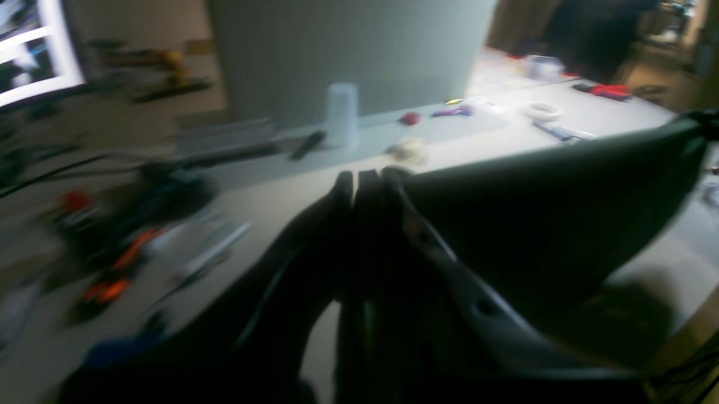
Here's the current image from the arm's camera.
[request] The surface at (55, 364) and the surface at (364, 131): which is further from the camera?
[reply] The surface at (364, 131) is further.
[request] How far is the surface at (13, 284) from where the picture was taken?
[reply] About 413mm.
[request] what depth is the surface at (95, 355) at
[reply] Its depth is about 343mm.
